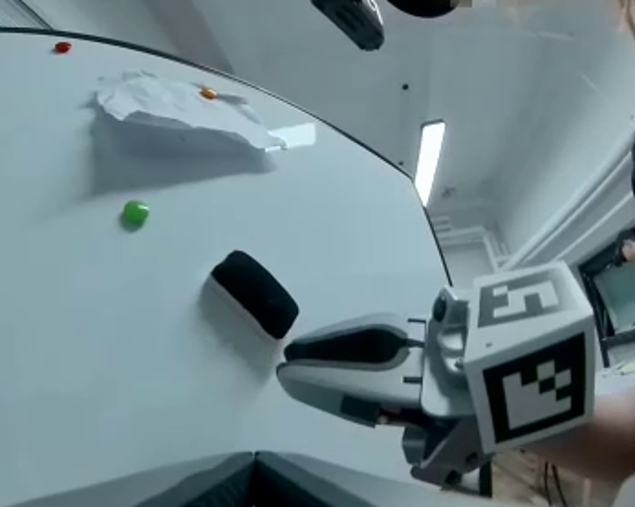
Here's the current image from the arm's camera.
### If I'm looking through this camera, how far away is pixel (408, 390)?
6.0 inches

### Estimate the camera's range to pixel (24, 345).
5.5 inches

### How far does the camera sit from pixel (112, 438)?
6.0 inches

